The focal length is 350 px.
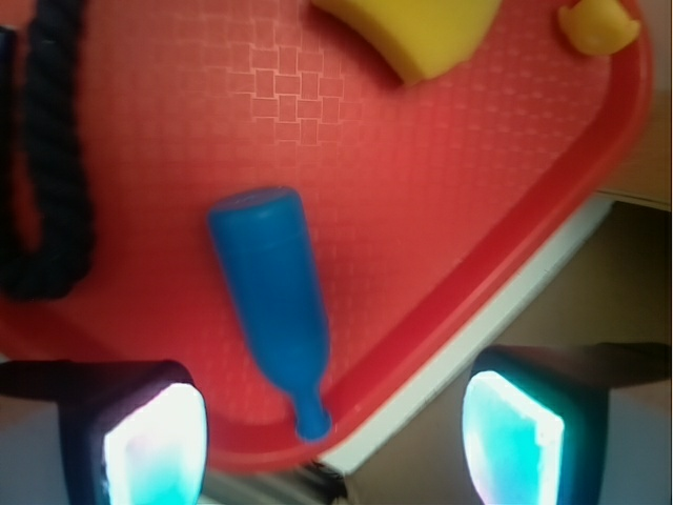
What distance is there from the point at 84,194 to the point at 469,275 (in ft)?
0.541

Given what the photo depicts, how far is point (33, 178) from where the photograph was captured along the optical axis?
106mm

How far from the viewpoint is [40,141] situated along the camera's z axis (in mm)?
104

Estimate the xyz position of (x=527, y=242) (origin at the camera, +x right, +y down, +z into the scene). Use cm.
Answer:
(9.8, -0.7, 16.0)

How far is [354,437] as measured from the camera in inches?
7.61

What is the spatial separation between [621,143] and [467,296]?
10.7cm

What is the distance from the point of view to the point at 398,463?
0.199 meters

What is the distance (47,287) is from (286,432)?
0.122 metres

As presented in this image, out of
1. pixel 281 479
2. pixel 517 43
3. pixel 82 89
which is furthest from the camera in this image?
pixel 281 479

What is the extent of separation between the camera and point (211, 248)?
0.138m

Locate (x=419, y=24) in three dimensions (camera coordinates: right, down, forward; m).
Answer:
(0.032, -0.075, 0.107)

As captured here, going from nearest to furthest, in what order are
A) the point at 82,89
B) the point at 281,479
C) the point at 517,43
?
the point at 82,89
the point at 517,43
the point at 281,479

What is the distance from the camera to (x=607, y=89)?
0.160 metres

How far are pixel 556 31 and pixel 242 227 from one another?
0.550 feet

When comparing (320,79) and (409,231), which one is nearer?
(320,79)

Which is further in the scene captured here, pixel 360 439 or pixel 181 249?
pixel 360 439

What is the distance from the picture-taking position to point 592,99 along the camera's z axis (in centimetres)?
16.1

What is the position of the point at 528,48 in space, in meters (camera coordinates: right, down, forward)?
(0.094, -0.094, 0.146)

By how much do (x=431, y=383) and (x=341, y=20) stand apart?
0.184m

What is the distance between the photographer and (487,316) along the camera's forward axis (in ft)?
0.626

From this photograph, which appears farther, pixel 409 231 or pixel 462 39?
pixel 409 231

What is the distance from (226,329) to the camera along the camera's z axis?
150 millimetres
